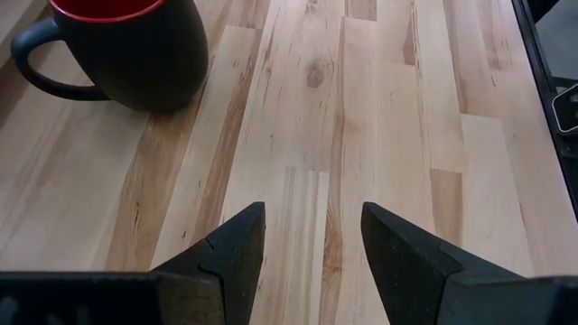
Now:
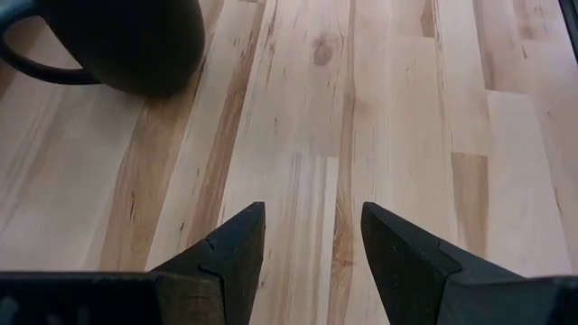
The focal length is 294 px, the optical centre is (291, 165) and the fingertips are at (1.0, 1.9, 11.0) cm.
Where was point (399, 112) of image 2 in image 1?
[384, 132]
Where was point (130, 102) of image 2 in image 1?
[135, 118]
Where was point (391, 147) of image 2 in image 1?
[376, 163]
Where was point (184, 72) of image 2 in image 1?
[187, 90]
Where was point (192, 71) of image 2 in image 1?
[195, 91]
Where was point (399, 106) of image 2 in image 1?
[384, 127]
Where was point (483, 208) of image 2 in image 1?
[458, 219]
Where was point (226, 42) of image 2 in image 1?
[226, 64]
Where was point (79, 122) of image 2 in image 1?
[87, 135]
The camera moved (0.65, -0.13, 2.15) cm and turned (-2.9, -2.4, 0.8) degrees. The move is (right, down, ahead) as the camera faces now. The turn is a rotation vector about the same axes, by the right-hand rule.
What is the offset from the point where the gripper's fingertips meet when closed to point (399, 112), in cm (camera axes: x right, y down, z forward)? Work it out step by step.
In image 1: (384, 132)
Lens distortion: small
With the camera's turn undone = (384, 132) rotated by (2.9, 2.4, -0.8) degrees = (398, 115)
Disparity in y = 115 - 112 = 3 px, too small to triangulate
Depth by eye ≈ 26.2 cm
Right of the camera = (x - centre x) * depth / focal length = (399 - 291) * 26.2 / 294 = 9.6 cm
Down from the camera = (y - centre y) * depth / focal length = (112 - 165) * 26.2 / 294 = -4.7 cm
From the fingertips = (right, down, depth) - fingertips = (9.6, -4.7, 26.2) - (1.0, 1.9, 11.0) = (8.6, -6.6, 15.2) cm
If I closed now, would that point be between the fingertips? no
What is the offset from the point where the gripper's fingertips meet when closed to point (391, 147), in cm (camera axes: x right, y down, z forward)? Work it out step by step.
In image 1: (376, 163)
Lens distortion: small
With the camera's turn undone = (376, 163) rotated by (2.9, 2.4, -0.8) degrees = (390, 147)
Disparity in x = 390 - 391 = -1 px, too small to triangulate
Depth by eye ≈ 24.8 cm
Right of the camera = (x - centre x) * depth / focal length = (391 - 291) * 24.8 / 294 = 8.4 cm
Down from the camera = (y - centre y) * depth / focal length = (147 - 165) * 24.8 / 294 = -1.5 cm
From the fingertips = (right, down, depth) - fingertips = (8.4, -1.5, 24.8) - (1.0, 1.9, 11.0) = (7.4, -3.4, 13.8) cm
If I closed now, would that point be between the fingertips? no
